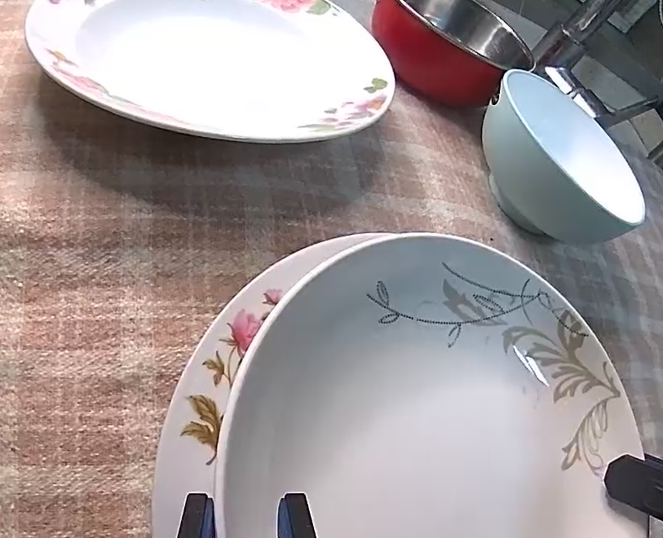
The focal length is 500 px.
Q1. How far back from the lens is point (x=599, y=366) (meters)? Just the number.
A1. 0.187

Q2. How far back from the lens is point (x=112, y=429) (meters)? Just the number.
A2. 0.140

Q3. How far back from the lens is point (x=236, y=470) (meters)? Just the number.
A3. 0.117

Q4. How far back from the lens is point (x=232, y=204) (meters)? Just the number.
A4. 0.198

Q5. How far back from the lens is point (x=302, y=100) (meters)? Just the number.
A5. 0.238

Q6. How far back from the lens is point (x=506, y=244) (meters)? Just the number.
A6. 0.263

